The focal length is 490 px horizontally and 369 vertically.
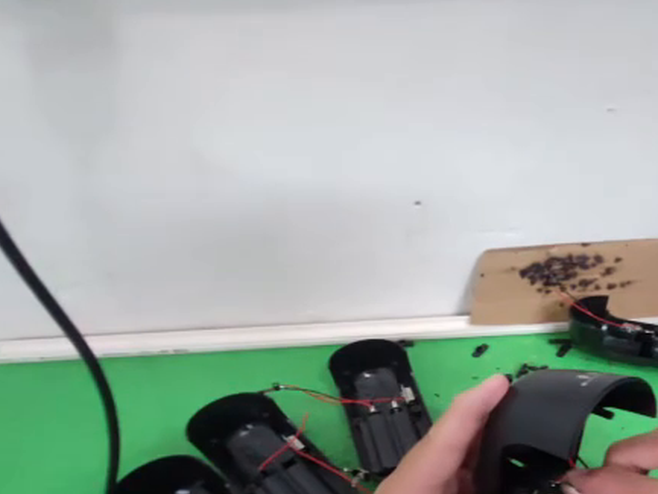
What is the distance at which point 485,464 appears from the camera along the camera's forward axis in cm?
16.2

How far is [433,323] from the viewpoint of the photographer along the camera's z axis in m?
0.433

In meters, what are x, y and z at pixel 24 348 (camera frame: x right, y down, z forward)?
(-0.270, 0.127, 0.500)

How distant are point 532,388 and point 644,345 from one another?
26.6cm

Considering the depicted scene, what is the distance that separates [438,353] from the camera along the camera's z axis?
396 mm

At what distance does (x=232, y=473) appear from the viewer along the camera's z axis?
0.299 meters

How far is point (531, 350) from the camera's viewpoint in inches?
14.76

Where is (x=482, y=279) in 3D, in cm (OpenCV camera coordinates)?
(12.5, 3.2, 39.7)

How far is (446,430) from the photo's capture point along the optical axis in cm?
16.8

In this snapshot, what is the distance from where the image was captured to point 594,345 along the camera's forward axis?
13.52 inches

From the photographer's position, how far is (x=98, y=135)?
0.372m

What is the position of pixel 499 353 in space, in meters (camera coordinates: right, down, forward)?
(0.138, 0.114, 0.380)

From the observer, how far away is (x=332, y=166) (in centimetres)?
36.5
